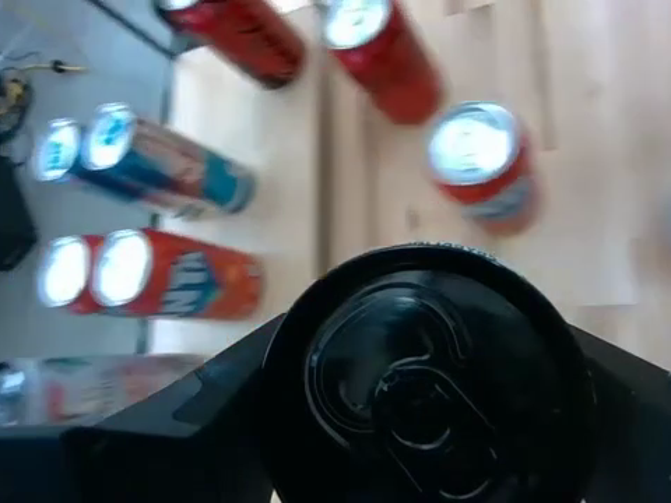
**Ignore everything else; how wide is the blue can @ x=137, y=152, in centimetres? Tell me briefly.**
The width of the blue can @ x=137, y=152 is 4.7 cm.

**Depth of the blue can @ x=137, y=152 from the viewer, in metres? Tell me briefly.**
Looking through the camera, the blue can @ x=137, y=152 is about 0.327 m away.

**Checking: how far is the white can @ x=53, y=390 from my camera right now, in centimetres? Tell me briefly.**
From where the picture was taken, the white can @ x=53, y=390 is about 30.1 cm away.

